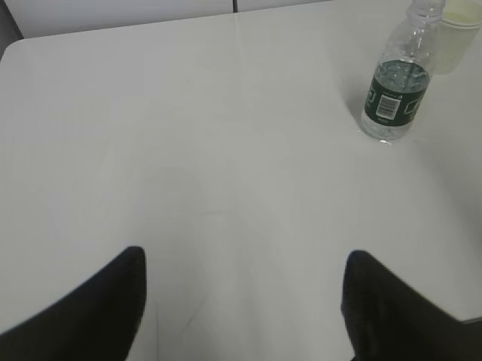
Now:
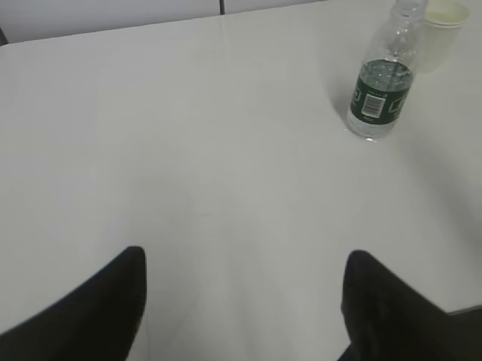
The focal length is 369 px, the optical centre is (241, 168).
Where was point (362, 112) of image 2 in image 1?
[377, 113]
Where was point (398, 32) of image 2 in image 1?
[414, 33]
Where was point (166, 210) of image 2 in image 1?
[175, 208]
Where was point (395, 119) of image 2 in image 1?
[410, 121]
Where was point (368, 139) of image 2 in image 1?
[382, 141]
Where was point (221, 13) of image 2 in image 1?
[234, 11]
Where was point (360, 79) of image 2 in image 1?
[375, 79]
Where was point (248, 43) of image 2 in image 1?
[260, 42]
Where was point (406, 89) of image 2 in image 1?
[422, 90]
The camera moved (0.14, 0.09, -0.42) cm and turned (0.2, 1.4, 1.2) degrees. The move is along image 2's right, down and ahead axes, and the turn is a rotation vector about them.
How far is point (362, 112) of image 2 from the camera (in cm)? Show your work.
In image 1: (377, 113)
Lens distortion: small
With the camera's turn undone = (377, 113) rotated by (-0.2, -1.4, -1.2) degrees = (366, 112)
Parallax in x = 366 - 362 = 4 px, too small to triangulate
Depth by eye ~ 45.4 cm
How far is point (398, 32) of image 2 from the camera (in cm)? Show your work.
In image 1: (414, 33)
Lens distortion: small
With the camera's turn undone = (414, 33) rotated by (-0.2, -1.4, -1.2) degrees = (400, 32)
Parallax in x = 400 - 398 = 2 px, too small to triangulate
Depth by eye ~ 38.9 cm
